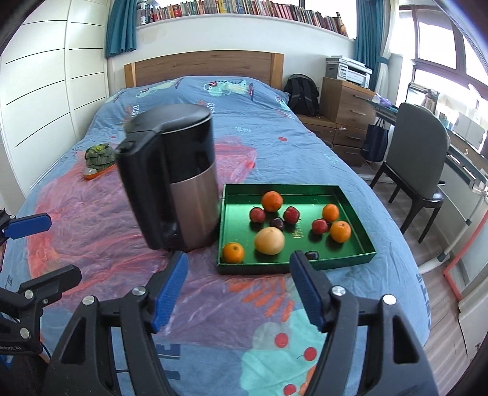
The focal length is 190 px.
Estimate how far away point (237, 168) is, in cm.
49.8
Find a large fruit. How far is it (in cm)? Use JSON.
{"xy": [270, 239], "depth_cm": 30.8}
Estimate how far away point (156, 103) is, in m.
1.029
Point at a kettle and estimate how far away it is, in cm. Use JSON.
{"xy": [165, 158], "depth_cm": 20.8}
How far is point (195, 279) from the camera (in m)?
0.276
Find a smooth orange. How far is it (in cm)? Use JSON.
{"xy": [339, 230], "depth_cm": 32.4}
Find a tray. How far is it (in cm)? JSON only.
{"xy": [239, 198], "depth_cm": 44.3}
